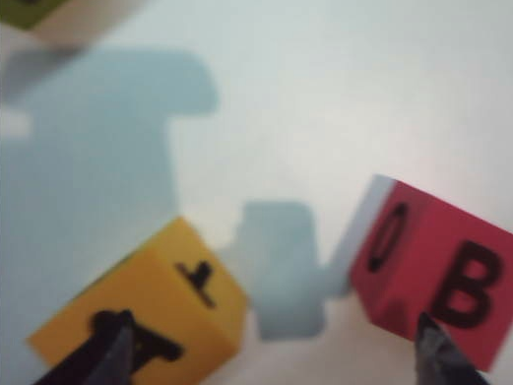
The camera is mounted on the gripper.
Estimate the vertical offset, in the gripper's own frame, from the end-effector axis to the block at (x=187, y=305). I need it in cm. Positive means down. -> 4.0
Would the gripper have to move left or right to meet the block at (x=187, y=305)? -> left
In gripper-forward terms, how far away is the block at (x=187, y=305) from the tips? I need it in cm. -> 4.1
